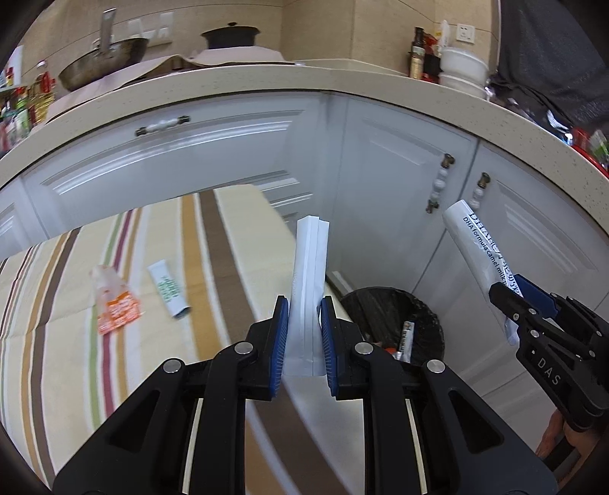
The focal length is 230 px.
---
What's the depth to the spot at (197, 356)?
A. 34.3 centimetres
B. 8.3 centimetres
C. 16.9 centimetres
C.
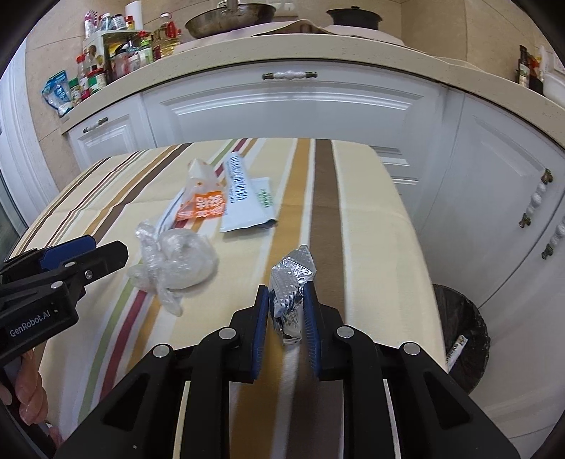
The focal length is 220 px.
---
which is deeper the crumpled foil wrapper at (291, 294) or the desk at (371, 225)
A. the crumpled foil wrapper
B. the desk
B.
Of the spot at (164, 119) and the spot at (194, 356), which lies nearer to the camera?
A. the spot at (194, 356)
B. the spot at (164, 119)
A.
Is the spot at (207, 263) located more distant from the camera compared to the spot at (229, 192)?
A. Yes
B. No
B.
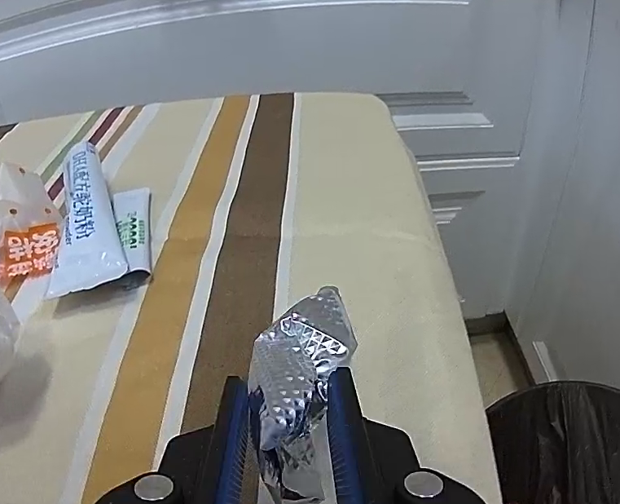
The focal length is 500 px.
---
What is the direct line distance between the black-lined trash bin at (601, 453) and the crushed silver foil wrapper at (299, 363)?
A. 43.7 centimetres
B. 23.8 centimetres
A.
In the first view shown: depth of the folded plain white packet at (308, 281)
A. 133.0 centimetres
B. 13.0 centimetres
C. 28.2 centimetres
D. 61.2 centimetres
B.
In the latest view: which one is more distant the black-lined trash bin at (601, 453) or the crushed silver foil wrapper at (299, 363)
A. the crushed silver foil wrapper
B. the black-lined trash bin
B.
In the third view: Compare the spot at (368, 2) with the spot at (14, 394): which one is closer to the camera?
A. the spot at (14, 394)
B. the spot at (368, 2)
A.
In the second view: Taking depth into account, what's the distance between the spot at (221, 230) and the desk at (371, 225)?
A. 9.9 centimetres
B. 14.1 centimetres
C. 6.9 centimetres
B.
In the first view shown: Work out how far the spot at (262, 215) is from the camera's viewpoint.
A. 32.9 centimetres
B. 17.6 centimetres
A.
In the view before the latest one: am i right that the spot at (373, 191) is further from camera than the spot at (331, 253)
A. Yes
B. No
A.
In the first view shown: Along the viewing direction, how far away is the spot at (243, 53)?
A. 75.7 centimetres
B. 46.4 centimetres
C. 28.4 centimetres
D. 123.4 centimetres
B.
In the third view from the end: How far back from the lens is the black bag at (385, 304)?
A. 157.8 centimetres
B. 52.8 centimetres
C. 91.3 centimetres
B.
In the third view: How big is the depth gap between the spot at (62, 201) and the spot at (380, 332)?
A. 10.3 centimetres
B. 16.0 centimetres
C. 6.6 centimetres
A.
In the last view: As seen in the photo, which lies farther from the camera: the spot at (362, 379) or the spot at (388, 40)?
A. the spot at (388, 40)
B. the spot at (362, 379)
A.
